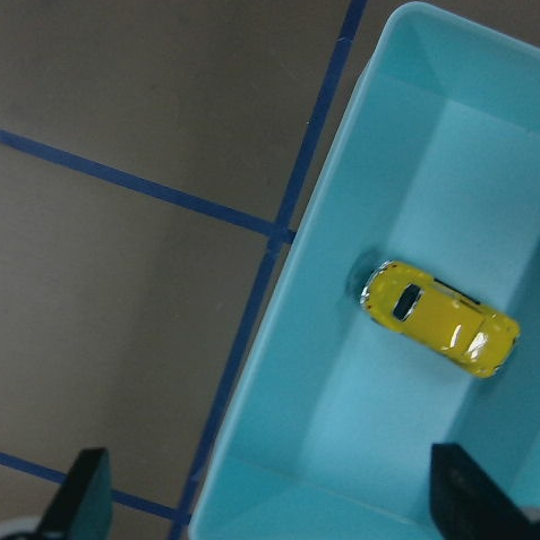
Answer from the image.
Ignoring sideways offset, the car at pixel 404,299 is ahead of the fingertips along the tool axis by 190 millimetres.
